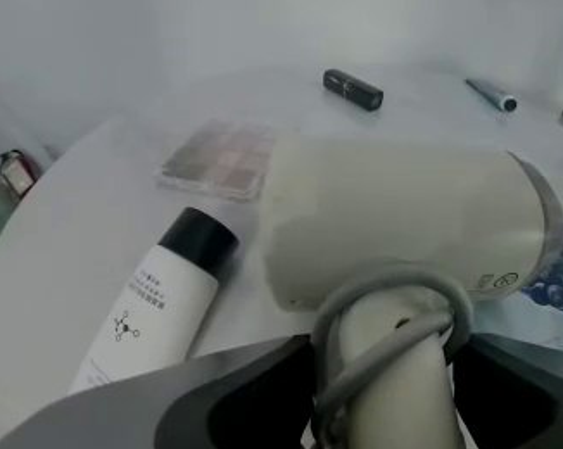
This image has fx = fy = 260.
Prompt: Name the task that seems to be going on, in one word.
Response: Grasping

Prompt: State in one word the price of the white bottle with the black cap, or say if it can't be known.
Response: Unknown

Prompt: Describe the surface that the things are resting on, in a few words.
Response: A white tabletop

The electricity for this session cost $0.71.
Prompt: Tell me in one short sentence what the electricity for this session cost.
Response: The electricity cost $0.71.

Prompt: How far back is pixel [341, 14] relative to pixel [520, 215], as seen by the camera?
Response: 272 mm behind.

